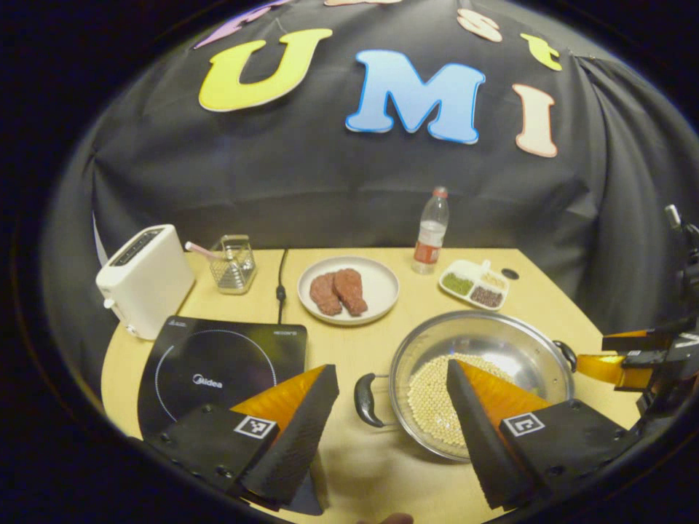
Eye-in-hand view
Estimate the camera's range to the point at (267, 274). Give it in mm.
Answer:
557mm.
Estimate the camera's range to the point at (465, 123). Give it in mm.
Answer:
459mm.
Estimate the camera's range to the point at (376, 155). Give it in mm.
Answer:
534mm.
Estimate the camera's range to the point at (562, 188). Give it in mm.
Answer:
497mm.
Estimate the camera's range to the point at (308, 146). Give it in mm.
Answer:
509mm.
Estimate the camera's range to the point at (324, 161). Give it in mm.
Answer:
537mm.
